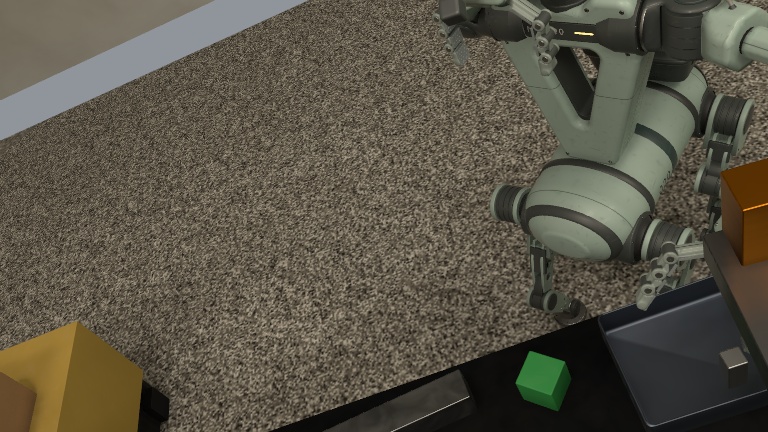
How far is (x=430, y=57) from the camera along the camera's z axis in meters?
3.038

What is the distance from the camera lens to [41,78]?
14.449 ft

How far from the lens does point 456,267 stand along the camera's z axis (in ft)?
7.416

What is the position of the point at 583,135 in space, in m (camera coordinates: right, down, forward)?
(0.412, -0.166, 1.424)

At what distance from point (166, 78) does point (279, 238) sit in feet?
5.393

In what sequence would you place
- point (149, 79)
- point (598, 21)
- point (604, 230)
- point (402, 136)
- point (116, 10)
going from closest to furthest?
point (598, 21) < point (604, 230) < point (402, 136) < point (149, 79) < point (116, 10)

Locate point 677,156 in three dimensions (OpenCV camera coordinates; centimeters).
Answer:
(64.8, -13.1, 152.2)

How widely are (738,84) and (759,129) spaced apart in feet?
0.728

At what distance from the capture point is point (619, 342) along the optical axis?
3.332 ft

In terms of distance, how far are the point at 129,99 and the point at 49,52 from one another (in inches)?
35.27

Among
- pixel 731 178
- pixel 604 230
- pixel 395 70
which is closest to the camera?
pixel 731 178

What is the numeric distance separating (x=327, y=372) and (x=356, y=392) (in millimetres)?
135

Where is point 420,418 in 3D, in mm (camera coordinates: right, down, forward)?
(53, 295, 1004)

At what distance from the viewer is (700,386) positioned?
934mm

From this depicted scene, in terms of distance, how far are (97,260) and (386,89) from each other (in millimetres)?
1465

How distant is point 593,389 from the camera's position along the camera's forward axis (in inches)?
38.93

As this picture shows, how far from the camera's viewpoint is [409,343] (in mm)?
2142

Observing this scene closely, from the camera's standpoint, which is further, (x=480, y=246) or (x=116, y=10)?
(x=116, y=10)

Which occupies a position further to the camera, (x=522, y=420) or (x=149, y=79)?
(x=149, y=79)

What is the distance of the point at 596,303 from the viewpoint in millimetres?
1993

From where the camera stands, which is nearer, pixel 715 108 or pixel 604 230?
pixel 604 230

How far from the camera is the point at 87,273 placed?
9.746 ft

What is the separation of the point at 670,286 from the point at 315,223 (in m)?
1.411
